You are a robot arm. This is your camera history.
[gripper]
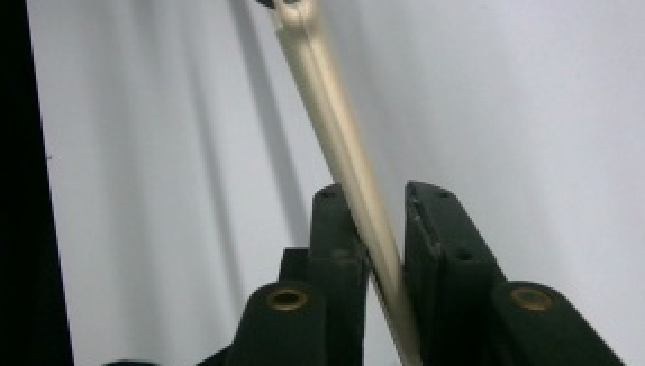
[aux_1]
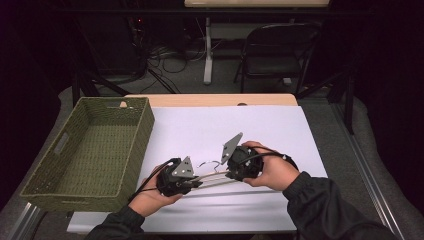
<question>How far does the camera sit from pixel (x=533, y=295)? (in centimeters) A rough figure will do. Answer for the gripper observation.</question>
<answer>7 cm</answer>
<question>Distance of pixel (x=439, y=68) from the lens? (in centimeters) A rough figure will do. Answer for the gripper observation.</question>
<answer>25 cm</answer>
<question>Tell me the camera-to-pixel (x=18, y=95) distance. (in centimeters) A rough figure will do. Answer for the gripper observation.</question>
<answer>27 cm</answer>
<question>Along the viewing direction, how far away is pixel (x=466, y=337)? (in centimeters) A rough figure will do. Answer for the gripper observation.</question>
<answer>8 cm</answer>
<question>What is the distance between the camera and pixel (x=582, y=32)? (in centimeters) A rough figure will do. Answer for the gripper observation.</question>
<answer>26 cm</answer>
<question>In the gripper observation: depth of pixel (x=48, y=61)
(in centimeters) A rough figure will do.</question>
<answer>23 cm</answer>
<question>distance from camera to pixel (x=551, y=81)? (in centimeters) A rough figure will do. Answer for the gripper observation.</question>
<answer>25 cm</answer>
